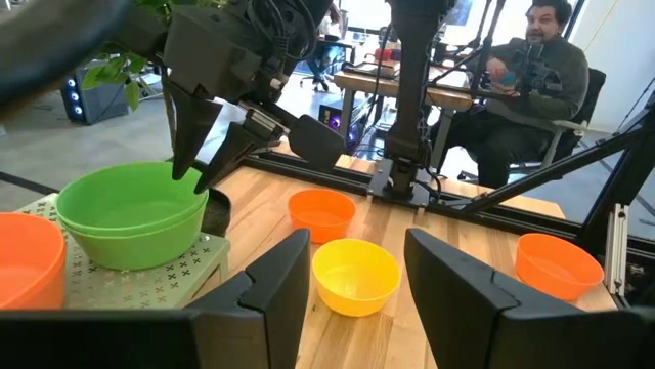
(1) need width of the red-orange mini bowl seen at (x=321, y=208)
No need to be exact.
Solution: Looks like 11cm.
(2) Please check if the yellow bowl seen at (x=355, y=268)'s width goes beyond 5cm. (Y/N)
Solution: Y.
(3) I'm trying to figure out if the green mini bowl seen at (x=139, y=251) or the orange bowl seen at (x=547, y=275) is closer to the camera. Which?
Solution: The green mini bowl.
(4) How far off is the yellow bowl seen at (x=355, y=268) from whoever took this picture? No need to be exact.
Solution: Somewhere near 50cm.
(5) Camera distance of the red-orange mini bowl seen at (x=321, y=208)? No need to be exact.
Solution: Depth: 62cm.
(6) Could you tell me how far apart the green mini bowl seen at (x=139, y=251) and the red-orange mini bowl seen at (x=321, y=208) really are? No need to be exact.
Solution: 39cm or so.
